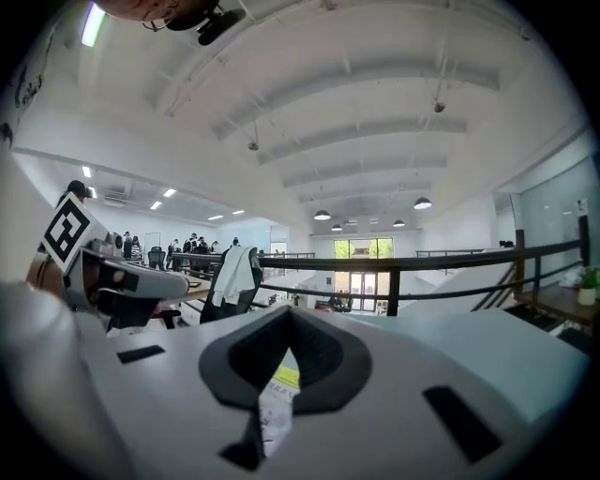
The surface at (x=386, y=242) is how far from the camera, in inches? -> 226.5 in.
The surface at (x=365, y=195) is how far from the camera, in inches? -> 195.1 in.
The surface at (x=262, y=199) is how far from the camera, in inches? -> 170.6 in.
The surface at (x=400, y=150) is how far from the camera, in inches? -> 117.9 in.
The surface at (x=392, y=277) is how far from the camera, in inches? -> 28.7 in.
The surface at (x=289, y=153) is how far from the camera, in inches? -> 134.0 in.
